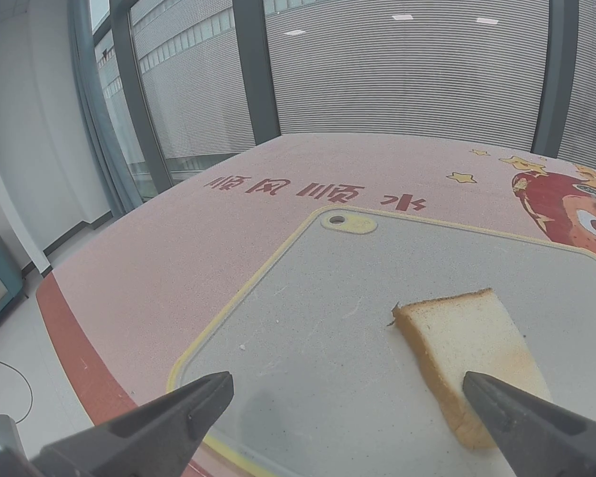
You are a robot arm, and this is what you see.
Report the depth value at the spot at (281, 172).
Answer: 35.8 centimeters
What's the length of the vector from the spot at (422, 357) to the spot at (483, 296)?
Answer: 5.8 centimeters
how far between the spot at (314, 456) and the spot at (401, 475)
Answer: 3.4 centimeters
